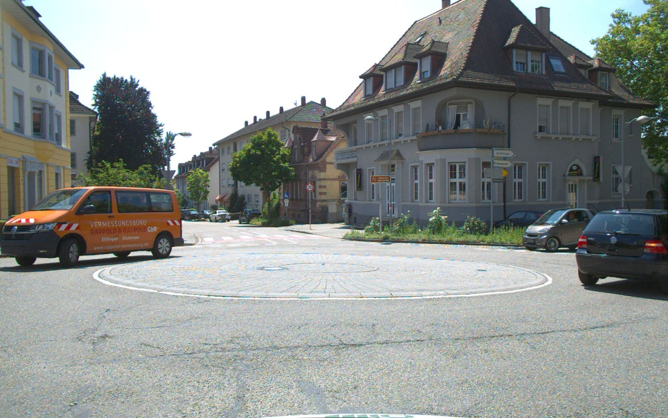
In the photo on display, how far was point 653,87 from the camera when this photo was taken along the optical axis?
4237 cm

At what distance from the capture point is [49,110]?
35.1 m

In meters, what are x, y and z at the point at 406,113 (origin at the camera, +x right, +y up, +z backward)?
(4.35, 5.65, -36.21)

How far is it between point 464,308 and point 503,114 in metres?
27.5

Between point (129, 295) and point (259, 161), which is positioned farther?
point (259, 161)

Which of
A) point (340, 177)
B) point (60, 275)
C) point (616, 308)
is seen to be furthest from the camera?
point (340, 177)

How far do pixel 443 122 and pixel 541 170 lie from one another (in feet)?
29.0

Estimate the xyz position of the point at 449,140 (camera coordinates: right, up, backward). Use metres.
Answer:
(6.24, 3.51, -31.83)

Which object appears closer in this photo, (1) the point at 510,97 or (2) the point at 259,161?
(1) the point at 510,97

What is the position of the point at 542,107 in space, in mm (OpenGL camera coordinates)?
(12674, 5804, -34976)

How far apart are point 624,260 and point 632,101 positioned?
3521 centimetres

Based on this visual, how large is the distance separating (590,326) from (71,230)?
1165 cm

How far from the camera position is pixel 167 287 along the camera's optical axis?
9.52m

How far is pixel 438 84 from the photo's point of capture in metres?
31.8

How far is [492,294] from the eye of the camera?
9.12 metres

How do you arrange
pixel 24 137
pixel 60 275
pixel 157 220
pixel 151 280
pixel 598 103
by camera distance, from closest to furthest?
pixel 151 280
pixel 60 275
pixel 157 220
pixel 24 137
pixel 598 103

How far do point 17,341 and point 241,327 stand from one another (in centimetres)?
245

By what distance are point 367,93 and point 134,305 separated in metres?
36.3

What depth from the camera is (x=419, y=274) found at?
12.0 m

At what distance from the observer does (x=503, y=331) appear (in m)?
6.57

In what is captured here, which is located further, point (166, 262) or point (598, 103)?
point (598, 103)

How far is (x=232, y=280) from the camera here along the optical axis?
1044 centimetres

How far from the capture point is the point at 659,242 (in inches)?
377
